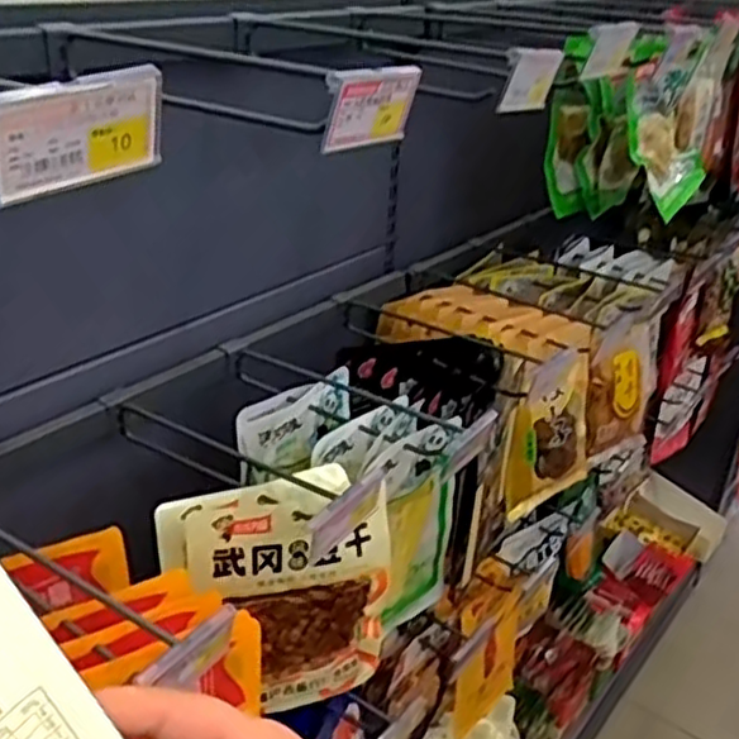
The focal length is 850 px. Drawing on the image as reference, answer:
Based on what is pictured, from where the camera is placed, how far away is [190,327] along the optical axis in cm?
85.3

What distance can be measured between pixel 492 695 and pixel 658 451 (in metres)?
0.729

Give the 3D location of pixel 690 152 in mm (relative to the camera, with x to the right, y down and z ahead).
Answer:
(388, -262, 1023)

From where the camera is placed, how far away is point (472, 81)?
834mm

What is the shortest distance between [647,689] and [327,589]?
1.269 m

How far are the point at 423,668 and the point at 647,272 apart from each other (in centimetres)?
62.8

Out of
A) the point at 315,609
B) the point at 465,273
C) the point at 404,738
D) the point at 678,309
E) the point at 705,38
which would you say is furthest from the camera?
the point at 678,309

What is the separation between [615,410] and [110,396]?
27.01 inches

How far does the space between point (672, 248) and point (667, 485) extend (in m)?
0.665

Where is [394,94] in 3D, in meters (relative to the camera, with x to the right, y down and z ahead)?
(0.015, -0.161, 0.503)

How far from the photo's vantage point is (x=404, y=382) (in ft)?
3.068

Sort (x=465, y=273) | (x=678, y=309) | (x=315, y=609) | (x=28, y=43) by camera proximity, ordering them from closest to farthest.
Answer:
(x=28, y=43) < (x=315, y=609) < (x=465, y=273) < (x=678, y=309)

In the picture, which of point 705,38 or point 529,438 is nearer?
point 705,38

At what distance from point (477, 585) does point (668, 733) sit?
2.841ft

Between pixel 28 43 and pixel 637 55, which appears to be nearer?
pixel 28 43

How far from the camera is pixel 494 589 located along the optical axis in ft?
3.577

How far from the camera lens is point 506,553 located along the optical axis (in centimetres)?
119.9

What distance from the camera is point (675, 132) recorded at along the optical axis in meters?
1.000

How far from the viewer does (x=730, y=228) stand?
1.388 meters

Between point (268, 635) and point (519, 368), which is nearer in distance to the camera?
point (268, 635)

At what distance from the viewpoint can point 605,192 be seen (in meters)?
1.004

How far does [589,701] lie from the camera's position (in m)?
1.500

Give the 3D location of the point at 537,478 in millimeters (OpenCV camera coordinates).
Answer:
(213, 139, 1074)
